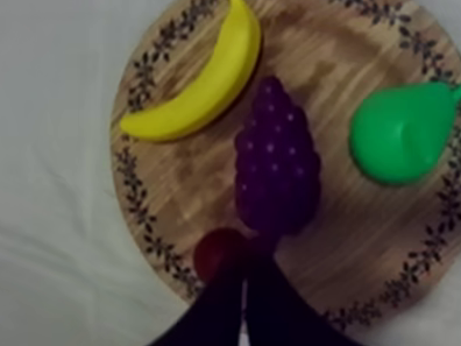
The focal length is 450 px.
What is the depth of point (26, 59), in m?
0.458
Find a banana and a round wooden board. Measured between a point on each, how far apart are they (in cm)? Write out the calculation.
Banana: at (161, 124), depth ≈ 36.5 cm
Round wooden board: at (356, 41), depth ≈ 33.8 cm
Difference across the image ≈ 17.0 cm
Depth difference = 36.5 - 33.8 = 2.7 cm
Total distance = √(difference across the image² + depth difference²) = √(17.0² + 2.7²) = 17.2 cm
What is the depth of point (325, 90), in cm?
35.5
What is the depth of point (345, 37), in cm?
34.2
